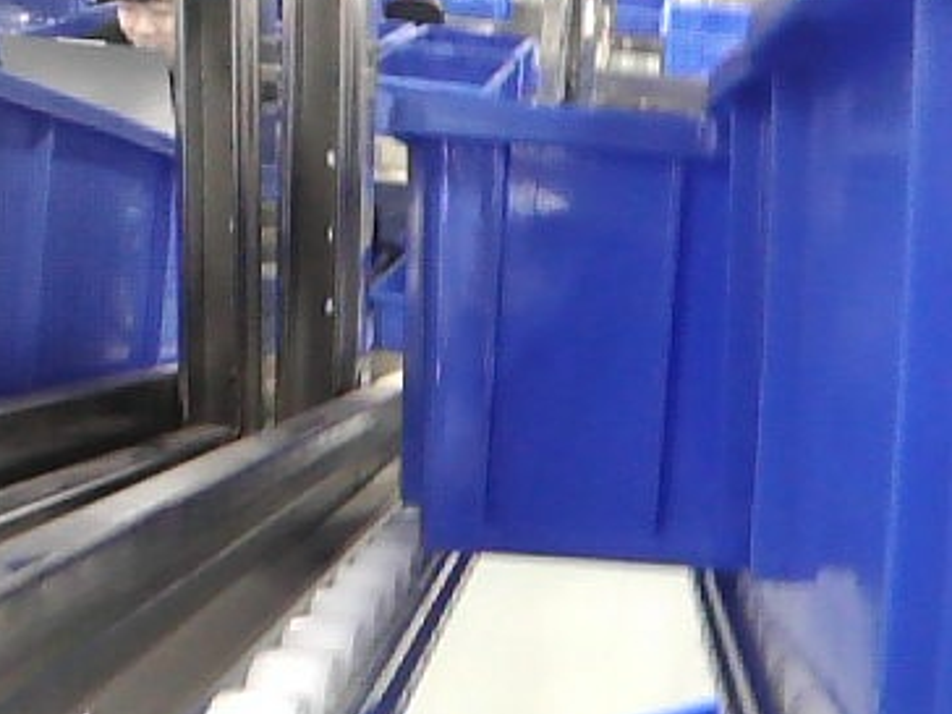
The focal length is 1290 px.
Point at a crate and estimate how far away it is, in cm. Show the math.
Location: (568, 320)
Edge pixels: (565, 108), (579, 555)
Size in pixels = √((579 - 565)² + (555 - 108)²) = 447 px
Physical size ≈ 17.4 cm
Depth = focal length × physical size / size in pixels = 1290 × 17.4 / 447 = 50.2 cm
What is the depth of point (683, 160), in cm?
49.2
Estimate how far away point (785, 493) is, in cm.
40.6
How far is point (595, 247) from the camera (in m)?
0.50
